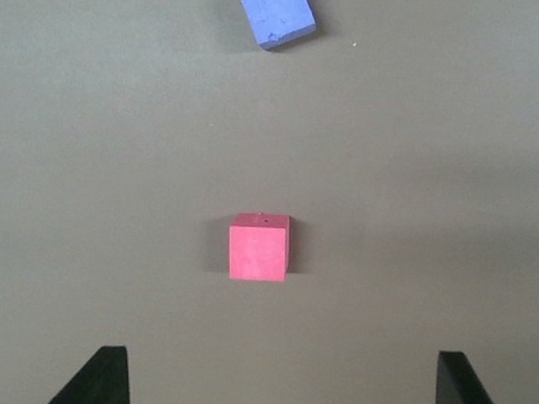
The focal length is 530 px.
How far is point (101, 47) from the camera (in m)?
0.58
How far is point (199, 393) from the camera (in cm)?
64.6
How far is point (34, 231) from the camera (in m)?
0.61
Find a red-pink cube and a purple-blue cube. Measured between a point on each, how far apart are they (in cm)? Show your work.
Red-pink cube: pixel (258, 246), depth ≈ 55.5 cm
Purple-blue cube: pixel (277, 8), depth ≈ 51.6 cm
Difference in the image plane ≈ 24.0 cm
Depth difference = 55.5 − 51.6 = 3.9 cm
Distance = √(difference in the image plane² + depth difference²) = √(24.0² + 3.9²) = 24.3 cm
